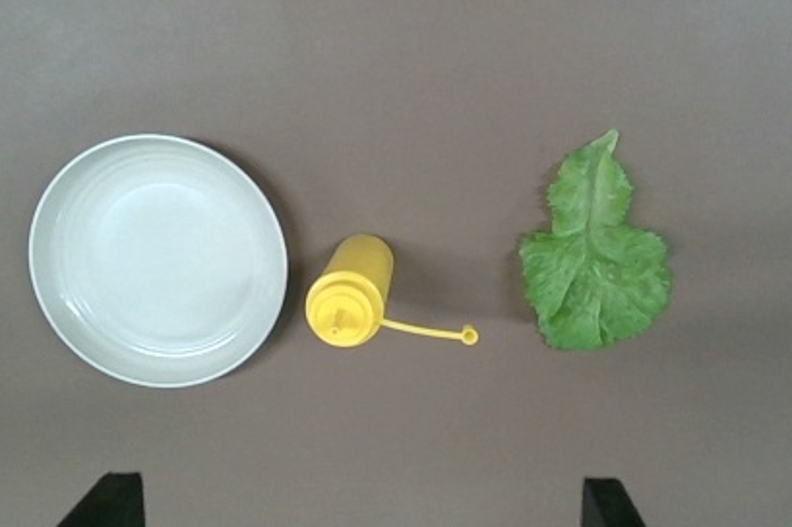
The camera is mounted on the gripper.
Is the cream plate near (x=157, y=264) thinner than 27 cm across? Yep
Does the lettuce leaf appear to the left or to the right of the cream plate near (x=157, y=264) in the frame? Right
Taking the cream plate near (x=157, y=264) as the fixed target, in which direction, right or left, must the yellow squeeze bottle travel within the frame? Left
